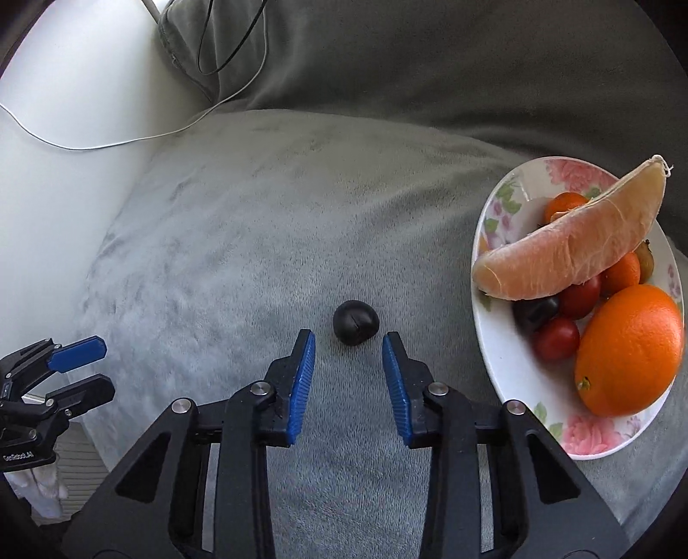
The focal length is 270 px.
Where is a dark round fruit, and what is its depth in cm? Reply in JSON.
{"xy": [356, 323], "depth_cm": 12.9}
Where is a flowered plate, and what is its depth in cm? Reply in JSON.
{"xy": [512, 370], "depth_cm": 9.6}
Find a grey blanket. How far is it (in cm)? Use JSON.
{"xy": [258, 224], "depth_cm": 18.9}
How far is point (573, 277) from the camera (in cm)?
8.5
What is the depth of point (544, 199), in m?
0.12
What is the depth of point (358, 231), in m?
0.16
